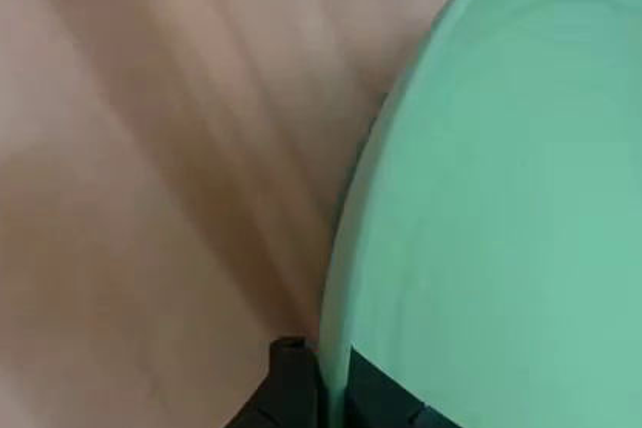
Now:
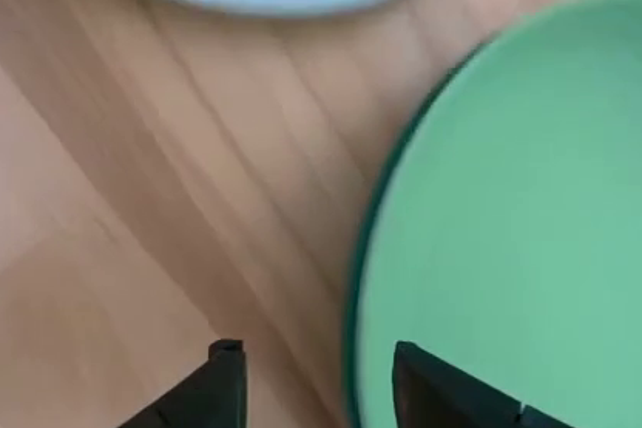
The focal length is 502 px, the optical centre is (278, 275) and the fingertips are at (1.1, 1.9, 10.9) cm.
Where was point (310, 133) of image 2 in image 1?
[319, 41]
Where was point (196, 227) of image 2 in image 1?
[197, 134]
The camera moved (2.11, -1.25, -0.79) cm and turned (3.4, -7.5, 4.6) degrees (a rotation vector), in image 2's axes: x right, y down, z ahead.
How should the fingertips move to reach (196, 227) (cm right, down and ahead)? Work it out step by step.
Match in image 1: (197, 134)
Lens distortion: small
Without the rotation = (197, 134) rotated by (-3.4, 7.5, -4.6) degrees = (255, 171)
Parallax in x = 255 − 196 = 59 px
Pixels from centre = 255 − 278 = -23 px
Depth = (focal length × move right − pixels from centre × move ahead) / parallax = (502 × 2.11 − (-23) × (-0.79)) / 59 = (1059.22 − 18.17) / 59 = 1041.05 / 59 = 17.6 cm
Right of the camera = (x − centre x) × depth / focal length = (196 − 278) × 17.6 / 502 = -2.9 cm
Down from the camera = (y − centre y) × depth / focal length = (227 − 275) × 17.6 / 502 = -1.7 cm
From the fingertips = (right, down, depth) − fingertips = (-2.9, -1.7, 17.6) − (1.1, 1.9, 10.9) = (-4.0, -3.6, 6.7) cm
Would the fingertips close on that exact spot? no
